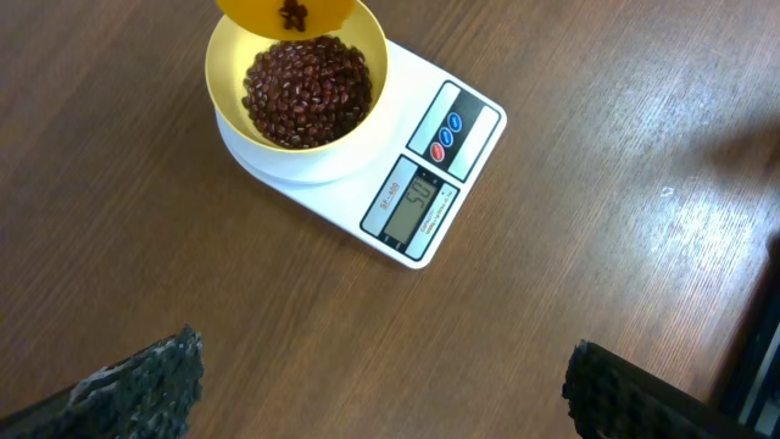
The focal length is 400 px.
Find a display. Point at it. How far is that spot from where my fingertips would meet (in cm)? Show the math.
Where the fingertips would meet: at (386, 360), depth ≈ 9.5 cm
Display: at (421, 193), depth ≈ 31.4 cm
Forward = object depth - fingertip depth = 31.4 - 9.5 = 21.9 cm
Right of the fingertips ≈ 2.5 cm
Down from the fingertips ≈ -5.5 cm
Distance = sqrt(forward^2 + right^2 + down^2) = sqrt(21.9^2 + 2.5^2 + (-5.5)^2) = 22.7 cm
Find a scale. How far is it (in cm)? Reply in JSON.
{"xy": [385, 188], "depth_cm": 31.0}
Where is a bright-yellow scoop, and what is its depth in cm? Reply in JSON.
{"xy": [326, 23], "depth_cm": 20.6}
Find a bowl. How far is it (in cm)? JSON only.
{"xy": [237, 44], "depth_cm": 27.7}
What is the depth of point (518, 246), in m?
0.33
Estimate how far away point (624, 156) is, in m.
0.34
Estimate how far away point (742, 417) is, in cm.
30.4
